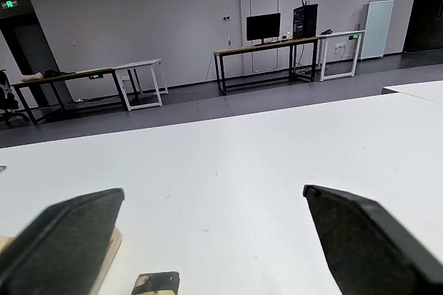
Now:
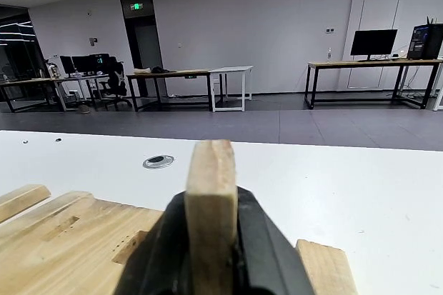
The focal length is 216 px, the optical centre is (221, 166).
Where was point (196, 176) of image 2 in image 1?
moved
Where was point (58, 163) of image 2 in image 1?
out of view
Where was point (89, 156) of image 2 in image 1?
out of view
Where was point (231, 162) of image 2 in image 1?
moved
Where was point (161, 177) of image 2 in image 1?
out of view
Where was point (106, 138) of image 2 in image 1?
out of view
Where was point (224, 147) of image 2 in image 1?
moved
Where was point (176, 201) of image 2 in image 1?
on the gripper
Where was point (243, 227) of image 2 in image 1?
on the gripper
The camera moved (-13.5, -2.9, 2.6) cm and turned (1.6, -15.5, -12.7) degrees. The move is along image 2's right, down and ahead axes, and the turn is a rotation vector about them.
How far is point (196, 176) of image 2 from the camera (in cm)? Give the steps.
Match in image 1: it moved, so can't triangulate
Depth: about 6.3 cm
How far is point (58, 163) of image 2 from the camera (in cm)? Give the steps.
Match in image 1: out of view, so can't triangulate
Depth: about 37.4 cm
